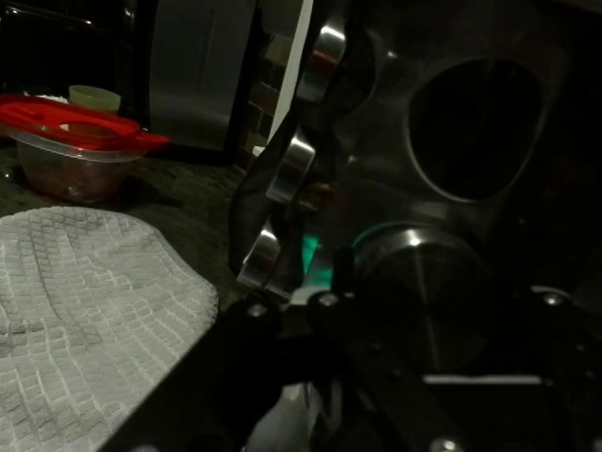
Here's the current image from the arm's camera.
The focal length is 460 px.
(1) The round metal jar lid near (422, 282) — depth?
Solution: 0.13 metres.
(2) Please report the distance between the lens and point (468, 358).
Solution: 0.14 metres.
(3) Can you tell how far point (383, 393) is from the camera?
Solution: 0.08 metres.
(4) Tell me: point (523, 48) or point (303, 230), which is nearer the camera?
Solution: Point (523, 48).
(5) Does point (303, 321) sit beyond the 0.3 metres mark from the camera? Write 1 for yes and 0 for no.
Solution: 0
